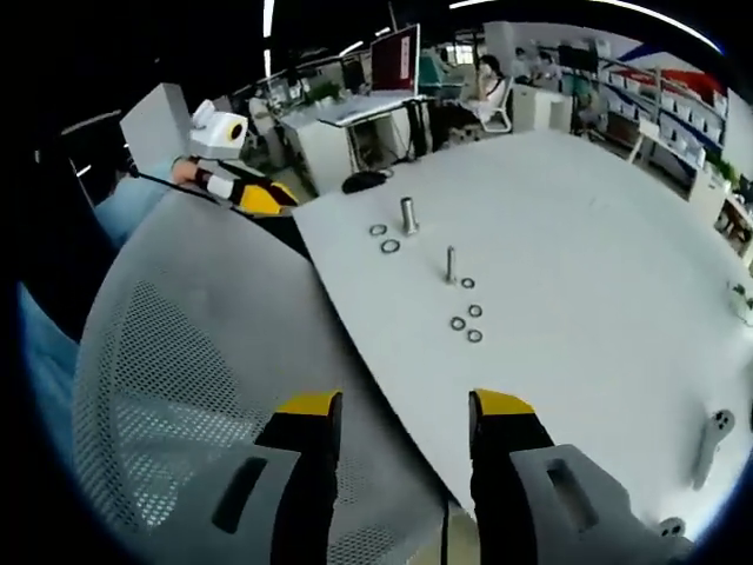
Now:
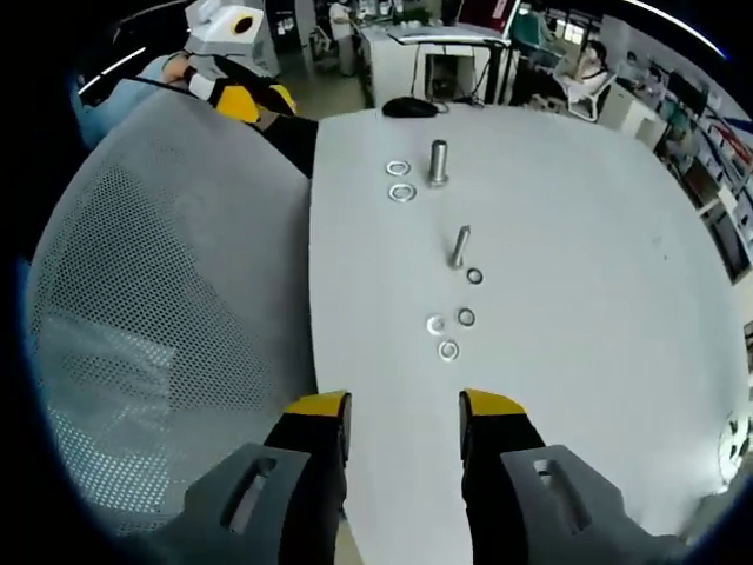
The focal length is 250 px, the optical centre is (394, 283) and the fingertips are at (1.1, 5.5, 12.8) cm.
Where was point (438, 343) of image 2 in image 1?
[464, 335]
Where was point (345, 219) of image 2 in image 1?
[355, 279]
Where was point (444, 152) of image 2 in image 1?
[410, 206]
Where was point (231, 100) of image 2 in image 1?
[252, 198]
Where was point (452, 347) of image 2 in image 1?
[476, 334]
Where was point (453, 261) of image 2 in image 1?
[449, 277]
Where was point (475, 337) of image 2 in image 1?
[490, 322]
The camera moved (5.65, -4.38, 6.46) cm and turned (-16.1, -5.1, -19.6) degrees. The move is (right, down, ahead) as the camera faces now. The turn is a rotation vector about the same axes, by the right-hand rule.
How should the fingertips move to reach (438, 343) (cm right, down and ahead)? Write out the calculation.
Match in image 1: (464, 335)
Lens distortion: small
Corrected for the turn = (464, 335) rotated by (16.1, 5.1, 19.6) degrees = (476, 290)
Parallax in y = 290 - 343 = -53 px
Pixels from centre = 290 - 283 = 7 px
Depth = (focal length × move down - pixels from centre × move ahead) / parallax = (250 × (-4.38) - 7 × 6.46) / (-53) = (-1095 - 45.22) / (-53) = -1140.22 / (-53) = 21.5 cm
Right of the camera = (x - centre x) × depth / focal length = (438 - 394) × 21.5 / 250 = 3.8 cm
Down from the camera = (y - centre y) × depth / focal length = (343 - 283) × 21.5 / 250 = 5.2 cm
From the fingertips = (right, down, depth) - fingertips = (3.8, 5.2, 21.5) - (1.1, 5.5, 12.8) = (2.7, -0.3, 8.7) cm
Between the fingers? no
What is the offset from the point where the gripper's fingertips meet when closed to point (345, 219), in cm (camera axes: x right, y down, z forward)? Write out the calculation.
Match in image 1: (355, 279)
Lens distortion: small
Corrected for the turn = (355, 279) rotated by (16.1, 5.1, 19.6) degrees = (392, 198)
Parallax in x = 392 - 345 = 47 px
Pixels from centre = 392 - 394 = -2 px
Depth = (focal length × move right - pixels from centre × move ahead) / parallax = (250 × 5.65 - (-2) × 6.46) / 47 = (1412.5 - (-12.92)) / 47 = 1425.42 / 47 = 30.3 cm
Right of the camera ≈ -6.1 cm
Down from the camera ≈ -8.1 cm
From the fingertips = (right, down, depth) - fingertips = (-6.1, -8.1, 30.3) - (1.1, 5.5, 12.8) = (-7.2, -13.6, 17.5) cm
Between the fingers? no
